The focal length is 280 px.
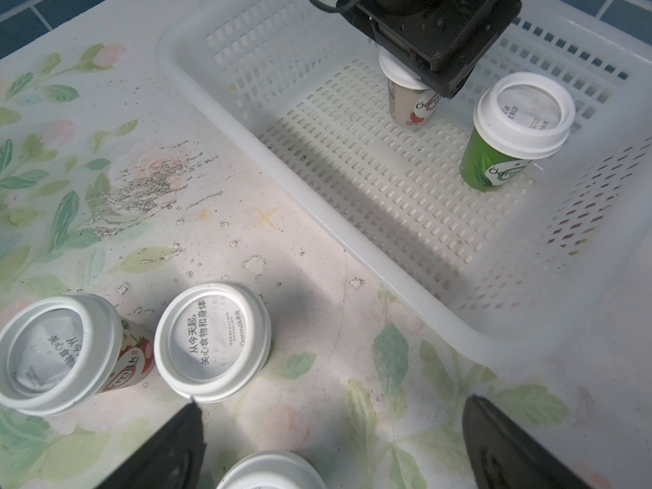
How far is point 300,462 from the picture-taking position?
157 millimetres

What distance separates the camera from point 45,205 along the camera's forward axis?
30.8 centimetres

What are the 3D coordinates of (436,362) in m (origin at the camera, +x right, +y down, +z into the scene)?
(0.093, 0.093, 0.235)

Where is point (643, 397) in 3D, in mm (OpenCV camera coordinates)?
(254, 114, 219)

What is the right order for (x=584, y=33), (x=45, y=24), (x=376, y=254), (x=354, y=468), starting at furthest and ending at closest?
(x=45, y=24) → (x=584, y=33) → (x=354, y=468) → (x=376, y=254)

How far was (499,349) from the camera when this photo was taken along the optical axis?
0.462ft

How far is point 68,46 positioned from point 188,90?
14.08 inches

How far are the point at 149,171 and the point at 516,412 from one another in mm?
415

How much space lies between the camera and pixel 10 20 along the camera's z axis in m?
0.43

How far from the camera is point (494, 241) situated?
26.9 centimetres

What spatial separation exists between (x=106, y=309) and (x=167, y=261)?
89mm

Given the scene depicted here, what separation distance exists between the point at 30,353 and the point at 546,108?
41.2 centimetres

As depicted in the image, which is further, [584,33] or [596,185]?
[584,33]

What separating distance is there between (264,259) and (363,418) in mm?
156

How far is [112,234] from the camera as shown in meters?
0.29

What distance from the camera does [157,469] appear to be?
0.229 feet

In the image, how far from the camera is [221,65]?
0.26 metres

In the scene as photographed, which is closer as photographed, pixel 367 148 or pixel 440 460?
pixel 440 460

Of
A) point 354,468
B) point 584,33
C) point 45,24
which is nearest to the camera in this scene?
point 354,468

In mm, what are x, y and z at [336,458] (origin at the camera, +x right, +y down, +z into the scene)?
(8, 153, 212)

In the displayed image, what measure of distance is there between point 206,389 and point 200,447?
3.22 inches

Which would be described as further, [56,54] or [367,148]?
[56,54]

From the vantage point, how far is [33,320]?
0.608 feet
